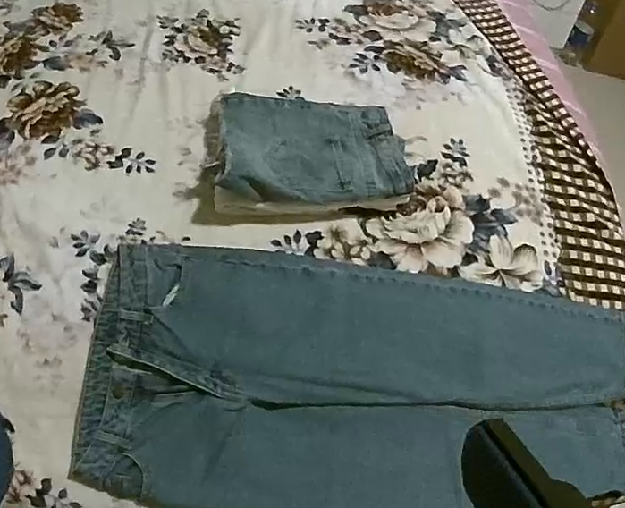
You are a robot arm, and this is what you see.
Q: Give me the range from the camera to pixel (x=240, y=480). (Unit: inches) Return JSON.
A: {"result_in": 26.1}
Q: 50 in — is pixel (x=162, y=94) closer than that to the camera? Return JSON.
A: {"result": true}
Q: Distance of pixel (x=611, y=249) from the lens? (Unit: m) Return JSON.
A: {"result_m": 0.883}
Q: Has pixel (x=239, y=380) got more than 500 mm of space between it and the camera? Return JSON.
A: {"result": true}
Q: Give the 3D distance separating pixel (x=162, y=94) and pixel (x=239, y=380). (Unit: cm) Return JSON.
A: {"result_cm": 55.0}
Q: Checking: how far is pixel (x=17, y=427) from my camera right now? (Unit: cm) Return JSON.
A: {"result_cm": 64.9}
